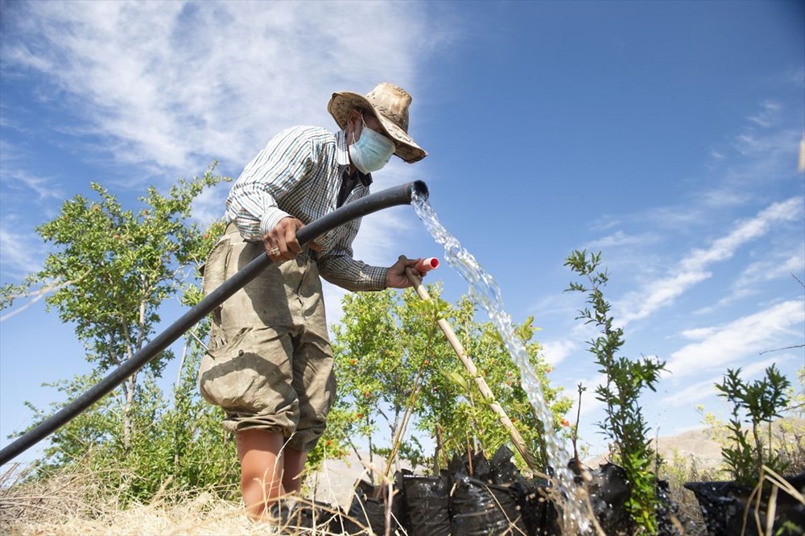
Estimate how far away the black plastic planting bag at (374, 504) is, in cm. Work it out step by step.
Edge pixels: (343, 524), (400, 524)
Real size: about 23.6 cm
Apparent size = 400 - 343 = 57 px
Focal length: about 610 px
Depth = focal length * real size / apparent size = 610 * 23.6 / 57 = 252.6 cm
